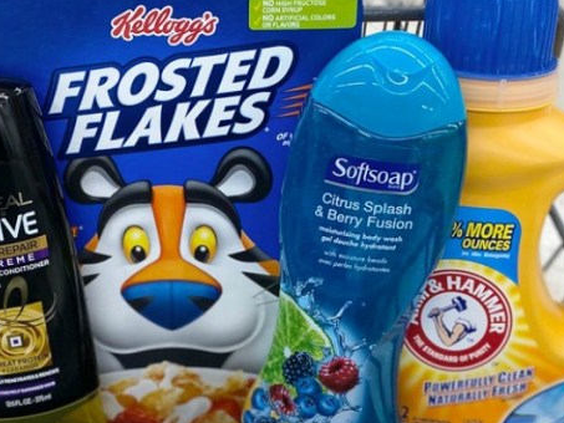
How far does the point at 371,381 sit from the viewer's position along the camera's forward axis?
0.48m

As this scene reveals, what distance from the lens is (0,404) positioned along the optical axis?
47cm

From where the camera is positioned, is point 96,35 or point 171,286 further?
point 171,286

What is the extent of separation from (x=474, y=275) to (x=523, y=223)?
0.12 feet

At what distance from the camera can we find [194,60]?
0.46 metres

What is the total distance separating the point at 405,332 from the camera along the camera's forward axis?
1.62 feet

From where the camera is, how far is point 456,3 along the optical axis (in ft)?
1.42

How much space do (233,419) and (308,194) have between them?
0.19 metres

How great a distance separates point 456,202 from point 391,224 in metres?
0.03

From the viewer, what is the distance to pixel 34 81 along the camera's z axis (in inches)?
17.8

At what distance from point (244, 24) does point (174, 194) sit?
0.35 ft

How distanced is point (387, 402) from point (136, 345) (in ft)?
0.50

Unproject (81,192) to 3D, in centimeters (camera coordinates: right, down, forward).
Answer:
(-11, -1, 48)

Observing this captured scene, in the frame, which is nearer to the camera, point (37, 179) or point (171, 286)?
point (37, 179)

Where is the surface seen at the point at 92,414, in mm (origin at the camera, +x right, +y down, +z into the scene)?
(-109, 117, 509)

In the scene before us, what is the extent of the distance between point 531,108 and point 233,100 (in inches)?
5.8

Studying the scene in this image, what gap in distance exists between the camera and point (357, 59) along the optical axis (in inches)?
16.2

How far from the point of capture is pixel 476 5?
16.8 inches

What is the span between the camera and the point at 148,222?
50cm

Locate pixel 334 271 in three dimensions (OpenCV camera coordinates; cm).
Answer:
(3, 3, 45)
